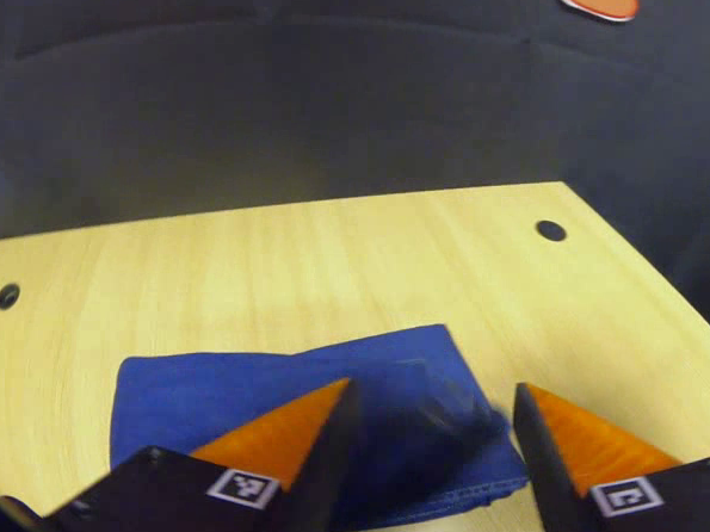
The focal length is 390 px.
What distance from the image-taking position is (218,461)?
8.8 centimetres

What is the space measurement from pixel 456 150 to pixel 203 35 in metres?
0.382

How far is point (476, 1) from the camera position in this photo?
309 millimetres

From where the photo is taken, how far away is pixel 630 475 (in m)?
0.064

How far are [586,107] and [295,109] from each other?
0.373 m

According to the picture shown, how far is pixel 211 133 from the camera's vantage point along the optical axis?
404 millimetres

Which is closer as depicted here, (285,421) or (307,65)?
(285,421)

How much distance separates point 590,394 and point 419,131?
0.414 meters

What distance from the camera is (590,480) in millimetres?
68

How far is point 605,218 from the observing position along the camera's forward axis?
1.908ft

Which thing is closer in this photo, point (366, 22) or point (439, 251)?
point (366, 22)

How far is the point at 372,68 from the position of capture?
0.383 meters

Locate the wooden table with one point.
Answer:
[253,261]

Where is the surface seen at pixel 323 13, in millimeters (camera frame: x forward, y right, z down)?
(311, -50, -287)

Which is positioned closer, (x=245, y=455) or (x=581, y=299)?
(x=245, y=455)

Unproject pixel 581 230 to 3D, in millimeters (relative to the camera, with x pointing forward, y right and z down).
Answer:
(508, 345, -58)

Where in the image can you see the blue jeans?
(277, 394)

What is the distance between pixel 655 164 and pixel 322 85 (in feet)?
1.698

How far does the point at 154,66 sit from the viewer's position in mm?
310
